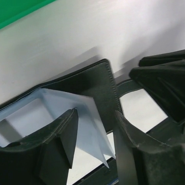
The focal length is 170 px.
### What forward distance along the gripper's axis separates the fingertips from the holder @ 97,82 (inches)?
2

